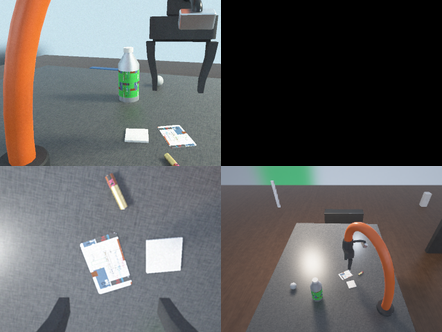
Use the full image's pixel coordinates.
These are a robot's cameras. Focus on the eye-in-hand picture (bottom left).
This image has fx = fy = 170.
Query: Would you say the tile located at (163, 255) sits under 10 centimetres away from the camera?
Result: no
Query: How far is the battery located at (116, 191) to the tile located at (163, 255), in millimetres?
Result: Somewhere around 111 millimetres.
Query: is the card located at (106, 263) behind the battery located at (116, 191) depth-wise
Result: yes
